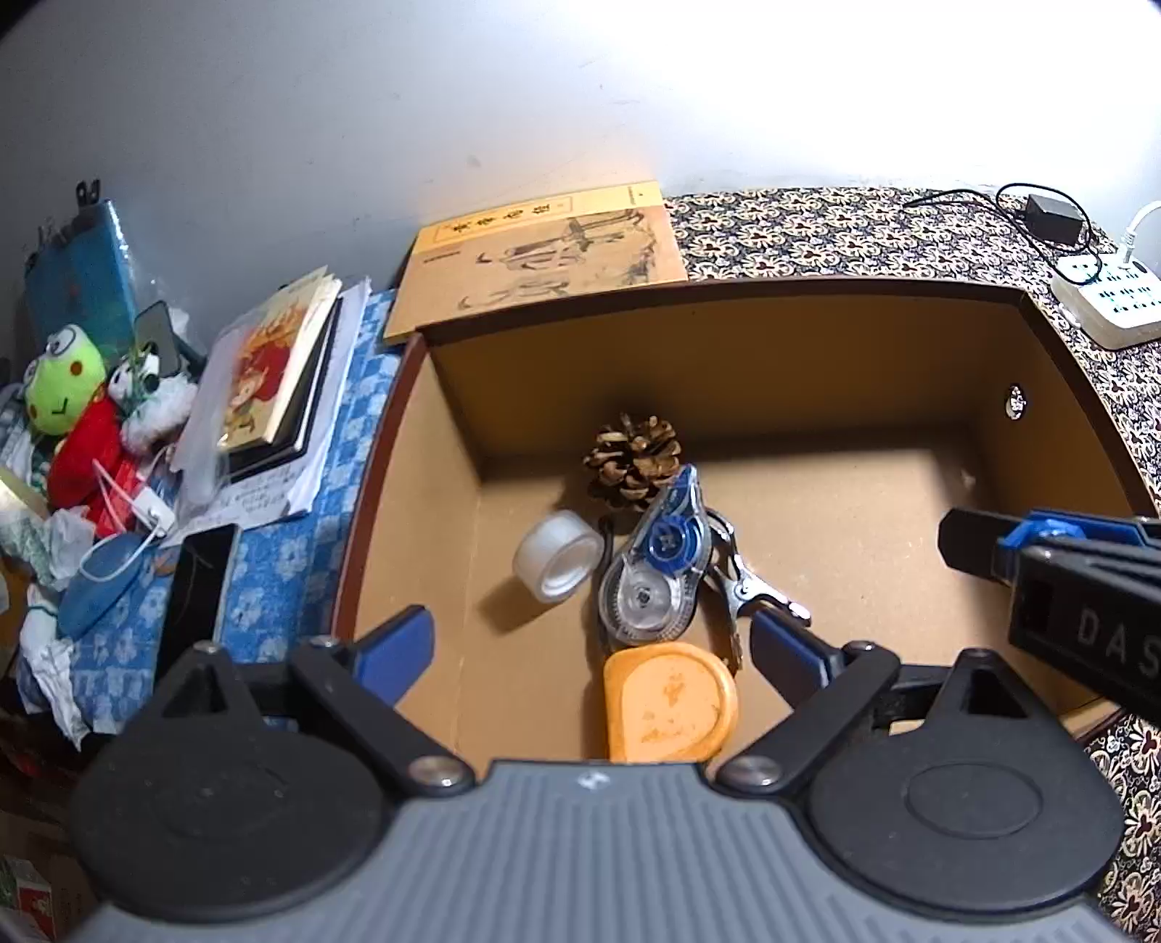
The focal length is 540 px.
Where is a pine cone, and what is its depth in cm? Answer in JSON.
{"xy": [633, 458], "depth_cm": 27.4}
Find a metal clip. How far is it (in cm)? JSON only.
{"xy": [755, 588], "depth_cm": 24.2}
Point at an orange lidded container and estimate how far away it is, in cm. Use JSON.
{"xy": [668, 704], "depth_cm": 21.2}
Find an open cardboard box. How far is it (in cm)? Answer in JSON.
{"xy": [726, 320], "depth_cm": 24.0}
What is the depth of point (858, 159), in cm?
44.5
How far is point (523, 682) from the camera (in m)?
0.250
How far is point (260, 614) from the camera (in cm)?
31.0
